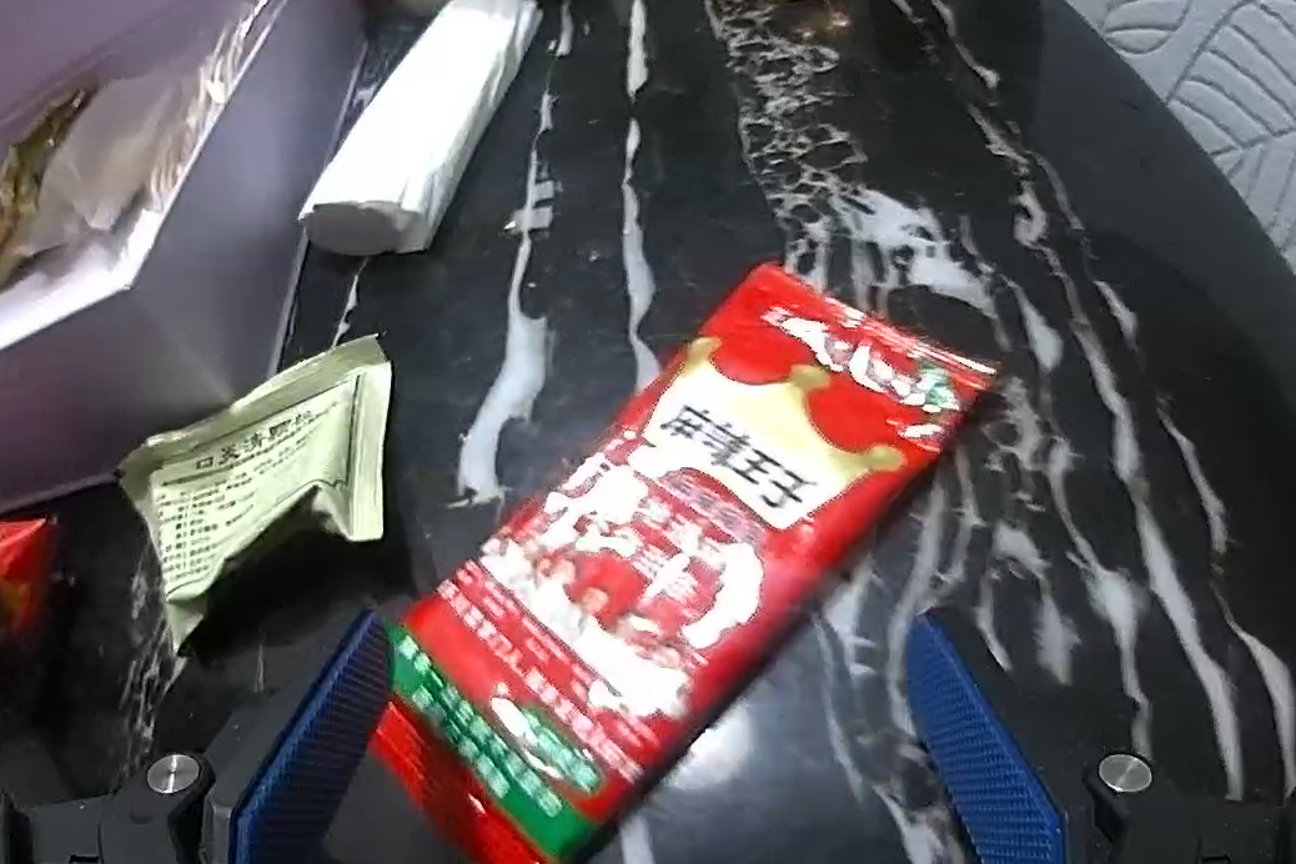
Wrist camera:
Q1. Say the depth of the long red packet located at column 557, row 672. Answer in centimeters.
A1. The camera is 12.4 centimeters from the long red packet located at column 557, row 672.

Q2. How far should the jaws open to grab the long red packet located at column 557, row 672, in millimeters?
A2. Probably around 49 millimeters.

